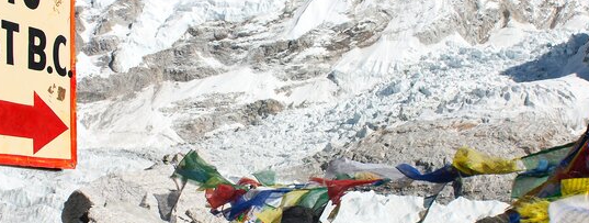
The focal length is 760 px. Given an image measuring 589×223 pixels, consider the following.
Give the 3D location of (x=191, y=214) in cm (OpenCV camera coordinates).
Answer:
(-127, 127, 949)

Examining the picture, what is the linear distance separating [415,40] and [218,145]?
1625 centimetres

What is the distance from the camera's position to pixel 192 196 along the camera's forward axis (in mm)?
10217

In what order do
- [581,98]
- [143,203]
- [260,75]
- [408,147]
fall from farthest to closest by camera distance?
[260,75]
[581,98]
[408,147]
[143,203]

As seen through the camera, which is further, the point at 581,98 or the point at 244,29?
the point at 244,29

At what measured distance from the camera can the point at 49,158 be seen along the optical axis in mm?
2752

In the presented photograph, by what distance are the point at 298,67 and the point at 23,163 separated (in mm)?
37094

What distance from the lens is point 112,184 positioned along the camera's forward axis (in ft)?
38.3

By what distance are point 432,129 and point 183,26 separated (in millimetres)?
24292

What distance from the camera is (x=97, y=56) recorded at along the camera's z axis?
41.5 meters

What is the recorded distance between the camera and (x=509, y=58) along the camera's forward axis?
35034 mm

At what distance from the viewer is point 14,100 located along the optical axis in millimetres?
2653

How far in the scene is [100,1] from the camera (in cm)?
4601

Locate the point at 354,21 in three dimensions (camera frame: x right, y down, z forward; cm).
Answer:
(339, -503, 4241)

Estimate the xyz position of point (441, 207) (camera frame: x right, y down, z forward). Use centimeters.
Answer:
(209, 135, 1073)

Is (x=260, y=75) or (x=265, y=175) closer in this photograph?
(x=265, y=175)

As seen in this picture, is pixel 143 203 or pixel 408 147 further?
pixel 408 147

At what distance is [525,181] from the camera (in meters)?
5.18

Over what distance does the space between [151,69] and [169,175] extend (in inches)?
1114

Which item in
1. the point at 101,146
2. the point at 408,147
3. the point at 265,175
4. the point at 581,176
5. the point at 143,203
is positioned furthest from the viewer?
the point at 101,146

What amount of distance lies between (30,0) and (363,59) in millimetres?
36933

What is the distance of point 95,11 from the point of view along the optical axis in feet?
149

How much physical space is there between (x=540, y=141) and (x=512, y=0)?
2748cm
